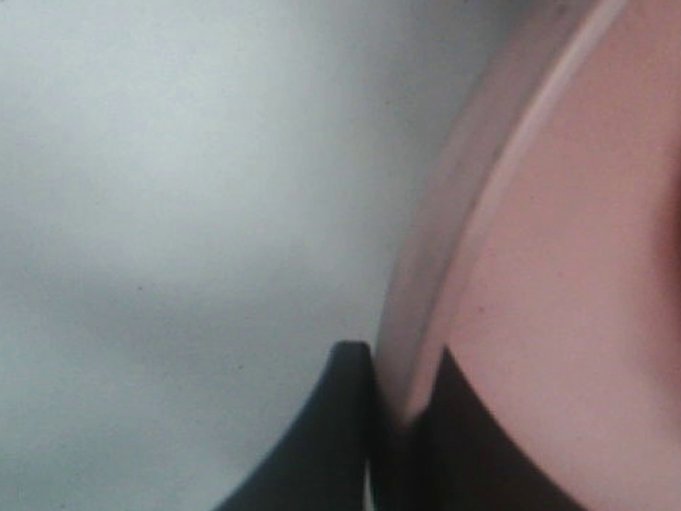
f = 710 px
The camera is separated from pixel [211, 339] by 0.215 m.
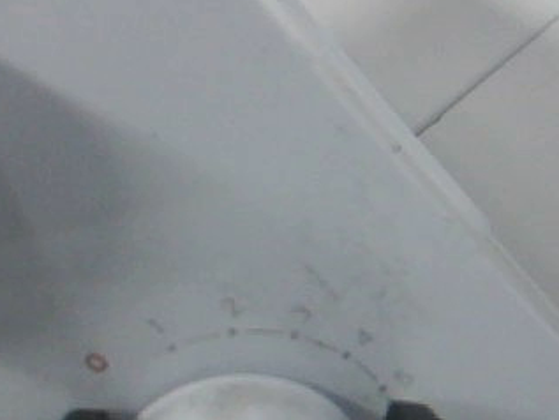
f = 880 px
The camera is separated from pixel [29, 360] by 0.108 m.
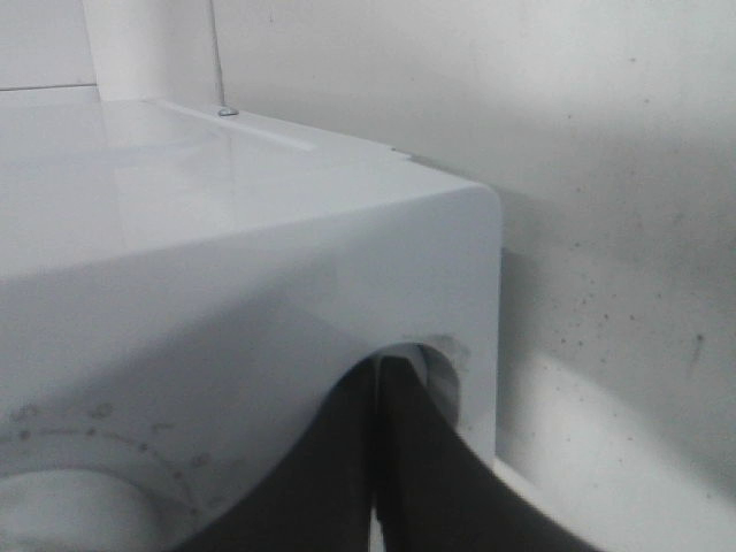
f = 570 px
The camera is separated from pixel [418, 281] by 0.115 m.
